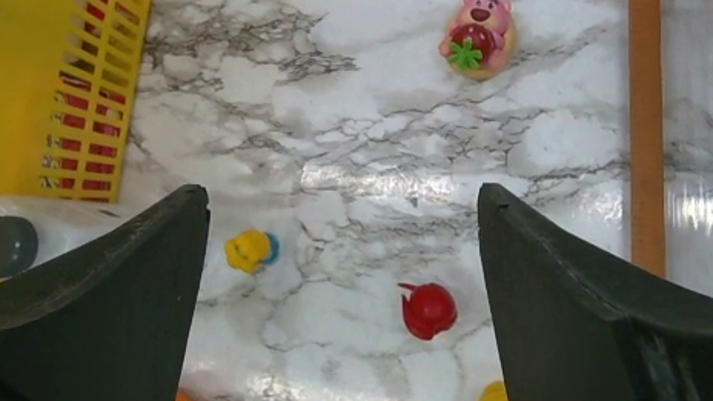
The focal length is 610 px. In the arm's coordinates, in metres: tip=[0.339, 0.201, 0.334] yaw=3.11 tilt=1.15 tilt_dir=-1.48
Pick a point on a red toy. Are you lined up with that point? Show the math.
Red toy: at (431, 308)
Going straight down, the gripper lands at: (477, 250)
Offset right in the picture ≈ -0.028 m
Offset up in the picture ≈ -0.038 m
Picture right, in the arm's axes = (cos(yaw), sin(yaw)) = (cos(3.11), sin(3.11)) = (-1.000, 0.032)
Picture up, in the arm's axes = (-sin(yaw), cos(yaw)) = (-0.032, -1.000)
Move = offset right × picture right + offset up × picture up = -0.028 × (-1.000, 0.032) + (-0.038) × (-0.032, -1.000) = (0.029, 0.037) m
New position = tip + move = (0.339, 0.201) + (0.029, 0.037) = (0.368, 0.238) m
Distance to move = √(0.029² + 0.037²) = 0.047 m
Lined up (within 0.02 m)? 0.047 ≥ 0.02, so no
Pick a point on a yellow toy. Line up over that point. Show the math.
Yellow toy: at (254, 248)
Going straight down, the gripper lands at: (477, 250)
Offset right in the picture ≈ -0.155 m
Offset up in the picture ≈ 0.004 m
Picture right, in the arm's axes = (cos(yaw), sin(yaw)) = (cos(3.11), sin(3.11)) = (-1.000, 0.032)
Picture up, in the arm's axes = (-sin(yaw), cos(yaw)) = (-0.032, -1.000)
Move = offset right × picture right + offset up × picture up = -0.155 × (-1.000, 0.032) + 0.004 × (-0.032, -1.000) = (0.155, -0.009) m
New position = tip + move = (0.339, 0.201) + (0.155, -0.009) = (0.494, 0.192) m
Distance to move = √(0.155² + (-0.009)²) = 0.155 m
Lined up already (within 0.02 m)? 0.155 ≥ 0.02, so no
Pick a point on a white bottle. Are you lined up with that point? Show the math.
White bottle: at (25, 231)
Going straight down, the gripper lands at: (477, 250)
Offset right in the picture ≈ -0.237 m
Offset up in the picture ≈ 0.010 m
Picture right, in the arm's axes = (cos(yaw), sin(yaw)) = (cos(3.11), sin(3.11)) = (-1.000, 0.032)
Picture up, in the arm's axes = (-sin(yaw), cos(yaw)) = (-0.032, -1.000)
Move = offset right × picture right + offset up × picture up = -0.237 × (-1.000, 0.032) + 0.010 × (-0.032, -1.000) = (0.237, -0.018) m
New position = tip + move = (0.339, 0.201) + (0.237, -0.018) = (0.576, 0.183) m
Distance to move = √(0.237² + (-0.018)²) = 0.238 m
Lined up (within 0.02 m)? 0.238 ≥ 0.02, so no
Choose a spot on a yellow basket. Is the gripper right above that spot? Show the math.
Yellow basket: at (8, 94)
Going straight down, the gripper lands at: (477, 250)
Offset right in the picture ≈ -0.276 m
Offset up in the picture ≈ 0.099 m
Picture right, in the arm's axes = (cos(yaw), sin(yaw)) = (cos(3.11), sin(3.11)) = (-1.000, 0.032)
Picture up, in the arm's axes = (-sin(yaw), cos(yaw)) = (-0.032, -1.000)
Move = offset right × picture right + offset up × picture up = -0.276 × (-1.000, 0.032) + 0.099 × (-0.032, -1.000) = (0.273, -0.108) m
New position = tip + move = (0.339, 0.201) + (0.273, -0.108) = (0.612, 0.093) m
Distance to move = √(0.273² + (-0.108)²) = 0.294 m
Lined up (within 0.02 m)? 0.294 ≥ 0.02, so no
